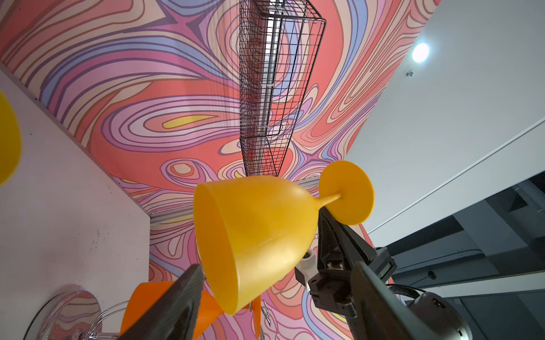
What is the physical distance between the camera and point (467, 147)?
137.0 cm

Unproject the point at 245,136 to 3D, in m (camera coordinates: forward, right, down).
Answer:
(0.597, -0.091, -0.090)

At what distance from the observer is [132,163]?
58.0cm

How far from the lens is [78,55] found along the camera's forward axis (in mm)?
349

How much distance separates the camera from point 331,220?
0.802ft

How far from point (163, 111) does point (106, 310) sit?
17.73 inches

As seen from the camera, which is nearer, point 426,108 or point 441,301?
point 441,301

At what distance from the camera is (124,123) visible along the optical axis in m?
0.48

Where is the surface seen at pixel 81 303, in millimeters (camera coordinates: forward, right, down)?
(346, -352, 232)

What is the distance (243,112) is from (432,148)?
172.1 cm

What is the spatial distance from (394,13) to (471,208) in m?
1.95

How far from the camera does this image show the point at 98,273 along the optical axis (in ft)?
1.41

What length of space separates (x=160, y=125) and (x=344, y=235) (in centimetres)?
52.1

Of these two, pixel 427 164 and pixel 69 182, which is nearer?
pixel 69 182

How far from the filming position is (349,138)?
35.09 inches

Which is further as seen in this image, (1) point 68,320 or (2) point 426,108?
(2) point 426,108

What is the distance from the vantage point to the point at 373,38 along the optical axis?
1.758ft

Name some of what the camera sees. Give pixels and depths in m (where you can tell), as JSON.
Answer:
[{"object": "bowl", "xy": [259, 230], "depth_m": 0.121}, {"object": "orange glass", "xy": [212, 309]}]
